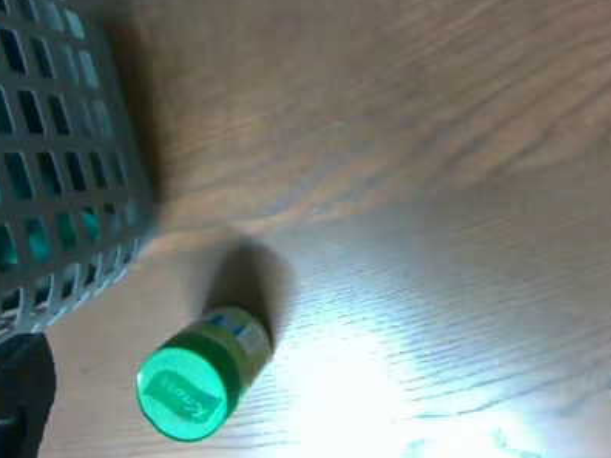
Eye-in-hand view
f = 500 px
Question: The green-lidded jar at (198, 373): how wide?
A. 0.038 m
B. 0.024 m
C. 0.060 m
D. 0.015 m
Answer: C.

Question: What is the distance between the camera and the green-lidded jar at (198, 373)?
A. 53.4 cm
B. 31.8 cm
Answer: B.

